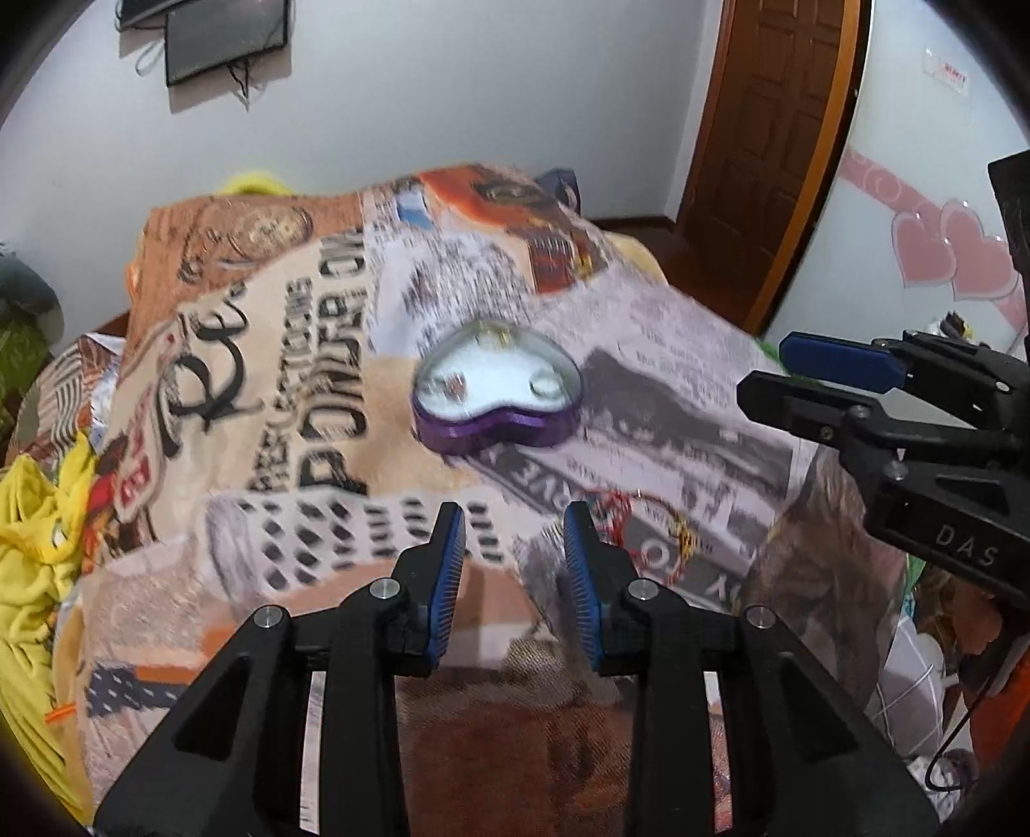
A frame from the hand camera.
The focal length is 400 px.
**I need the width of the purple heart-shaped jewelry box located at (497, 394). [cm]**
approx. 10.2 cm

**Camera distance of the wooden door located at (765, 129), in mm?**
approx. 1190 mm

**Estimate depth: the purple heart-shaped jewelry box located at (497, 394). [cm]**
approx. 23.3 cm

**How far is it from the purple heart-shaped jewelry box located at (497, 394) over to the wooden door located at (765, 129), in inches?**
approx. 78.3 in

